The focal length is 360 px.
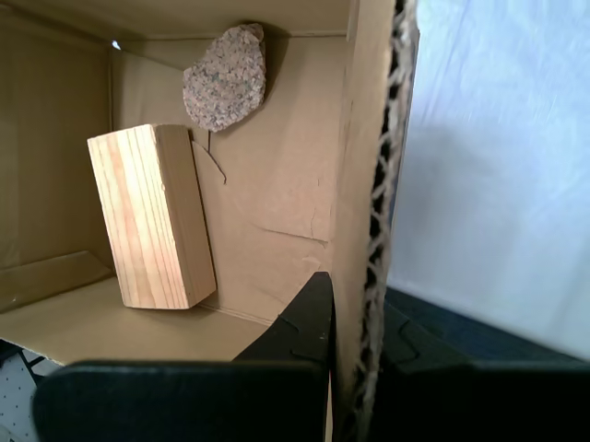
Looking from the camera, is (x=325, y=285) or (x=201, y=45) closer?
(x=325, y=285)

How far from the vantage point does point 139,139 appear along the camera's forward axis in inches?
8.84

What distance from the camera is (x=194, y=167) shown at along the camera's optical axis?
0.25m

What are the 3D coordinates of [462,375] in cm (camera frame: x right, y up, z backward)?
(1.8, -1.7, -3.9)

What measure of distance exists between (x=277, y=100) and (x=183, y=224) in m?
0.10

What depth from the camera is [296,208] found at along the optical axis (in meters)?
0.23

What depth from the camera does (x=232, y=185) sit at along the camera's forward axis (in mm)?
245

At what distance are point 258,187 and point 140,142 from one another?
0.259 ft

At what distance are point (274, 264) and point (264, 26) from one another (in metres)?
0.15

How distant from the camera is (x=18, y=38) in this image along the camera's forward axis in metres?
0.20

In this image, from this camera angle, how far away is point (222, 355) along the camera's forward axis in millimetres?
219

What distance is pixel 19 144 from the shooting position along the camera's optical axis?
0.698 ft

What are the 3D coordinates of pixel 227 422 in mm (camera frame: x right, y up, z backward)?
(-7, -20, -35)

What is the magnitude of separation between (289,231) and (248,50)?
4.43 inches

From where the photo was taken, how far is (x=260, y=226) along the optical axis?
0.796ft

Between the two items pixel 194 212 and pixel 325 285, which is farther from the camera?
pixel 194 212

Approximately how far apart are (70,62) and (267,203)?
0.16 meters

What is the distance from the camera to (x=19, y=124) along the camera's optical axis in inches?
8.30

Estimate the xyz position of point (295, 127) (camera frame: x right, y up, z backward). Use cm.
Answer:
(-0.2, 5.8, -22.1)

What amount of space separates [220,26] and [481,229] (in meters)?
0.19
